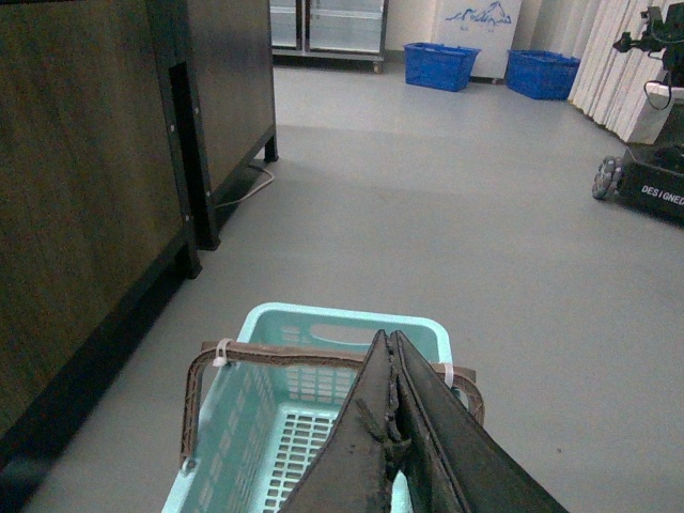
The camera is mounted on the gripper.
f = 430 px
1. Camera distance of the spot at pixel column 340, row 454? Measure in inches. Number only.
2.5
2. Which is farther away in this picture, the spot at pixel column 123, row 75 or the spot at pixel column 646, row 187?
spot at pixel column 646, row 187
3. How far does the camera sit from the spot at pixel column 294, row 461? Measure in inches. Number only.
24.1
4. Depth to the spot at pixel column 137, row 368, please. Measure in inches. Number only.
28.5
